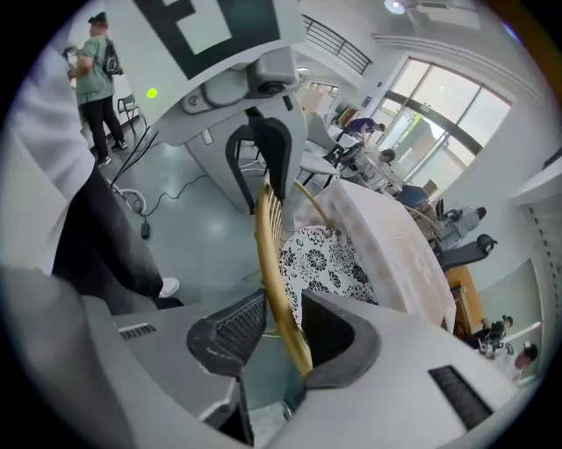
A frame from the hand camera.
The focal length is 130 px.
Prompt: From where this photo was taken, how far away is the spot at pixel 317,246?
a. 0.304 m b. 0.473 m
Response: b.

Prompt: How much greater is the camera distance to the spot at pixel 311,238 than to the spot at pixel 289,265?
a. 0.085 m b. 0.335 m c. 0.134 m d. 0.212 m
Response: a.

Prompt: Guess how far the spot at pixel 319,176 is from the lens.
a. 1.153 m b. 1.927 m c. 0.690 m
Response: b.

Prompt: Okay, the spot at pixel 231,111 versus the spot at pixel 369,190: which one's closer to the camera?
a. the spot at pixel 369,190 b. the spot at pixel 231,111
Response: b.

